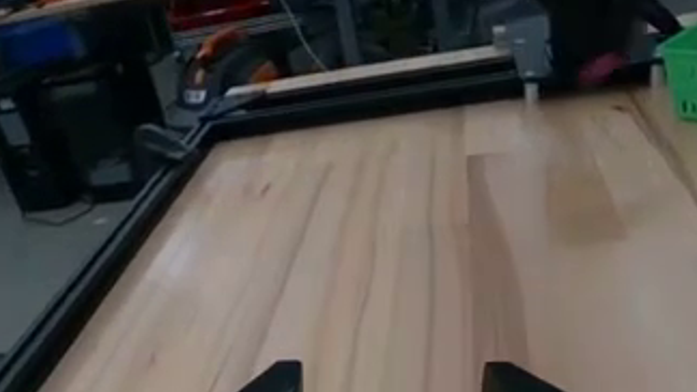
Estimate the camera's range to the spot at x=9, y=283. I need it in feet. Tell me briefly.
Somewhere near 8.2 ft.

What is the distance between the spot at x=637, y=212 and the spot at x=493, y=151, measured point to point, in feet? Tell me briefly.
roughly 0.5 ft

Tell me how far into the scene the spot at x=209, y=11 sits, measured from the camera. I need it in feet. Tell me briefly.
About 12.3 ft.

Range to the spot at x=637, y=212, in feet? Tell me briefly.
Roughly 1.4 ft from the viewpoint.

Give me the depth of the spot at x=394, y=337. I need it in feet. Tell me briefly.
It's 1.2 ft away.

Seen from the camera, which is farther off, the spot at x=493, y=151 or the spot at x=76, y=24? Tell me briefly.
The spot at x=76, y=24 is the farther one.

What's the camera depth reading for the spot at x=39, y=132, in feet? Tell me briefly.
Depth: 9.6 ft.

